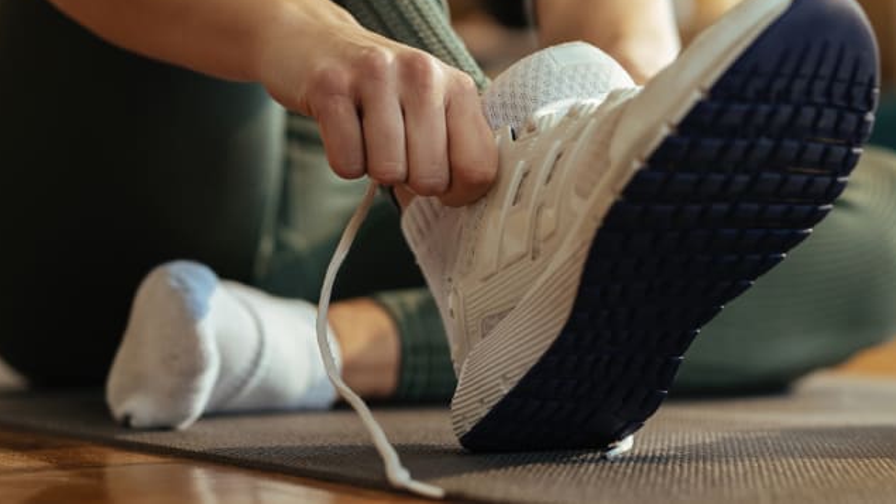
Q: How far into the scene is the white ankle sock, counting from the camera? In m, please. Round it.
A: Depth: 1.3 m.
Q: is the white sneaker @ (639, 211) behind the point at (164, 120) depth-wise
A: No.
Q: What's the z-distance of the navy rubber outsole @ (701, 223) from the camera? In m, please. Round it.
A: 1.0 m from the camera.
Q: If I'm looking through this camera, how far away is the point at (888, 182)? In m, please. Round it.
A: Depth: 1.6 m.
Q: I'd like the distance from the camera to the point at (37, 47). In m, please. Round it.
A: The depth is 1.4 m.
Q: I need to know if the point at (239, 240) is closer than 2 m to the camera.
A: Yes.
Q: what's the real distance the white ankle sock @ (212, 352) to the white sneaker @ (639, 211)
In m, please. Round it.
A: Best guess: 0.4 m.
